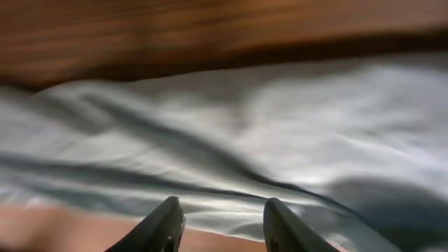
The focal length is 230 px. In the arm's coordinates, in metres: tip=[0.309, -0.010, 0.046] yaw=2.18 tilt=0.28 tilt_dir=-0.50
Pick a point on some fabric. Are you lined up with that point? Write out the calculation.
Fabric: at (226, 138)
Where the gripper would land: (245, 135)
Gap right in the image ≈ -0.013 m
Gap up in the image ≈ -0.004 m
Image right, in the arm's axes = (cos(yaw), sin(yaw)) = (cos(2.18), sin(2.18)) = (-0.572, 0.820)
Image up, in the arm's axes = (-sin(yaw), cos(yaw)) = (-0.820, -0.572)
Move = gap right × image right + gap up × image up = -0.013 × (-0.572, 0.820) + (-0.004) × (-0.820, -0.572) = (0.011, -0.008) m
New position = tip + move = (0.309, -0.010) + (0.011, -0.008) = (0.320, -0.018) m
Length of the move = √(0.011² + (-0.008)²) = 0.014 m
Lined up (within 0.02 m)? 0.014 < 0.02, so yes
